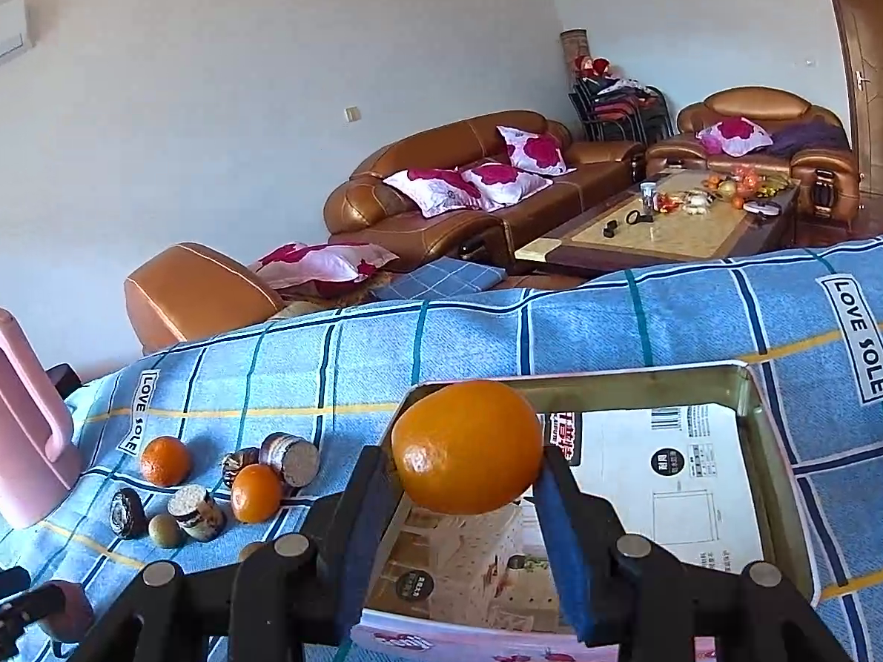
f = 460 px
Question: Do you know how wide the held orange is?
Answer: approx. 4 centimeters

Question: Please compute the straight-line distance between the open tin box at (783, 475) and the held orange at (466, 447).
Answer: approx. 14 centimeters

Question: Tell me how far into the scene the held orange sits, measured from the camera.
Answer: approx. 10 centimeters

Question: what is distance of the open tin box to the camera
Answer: approx. 15 centimeters

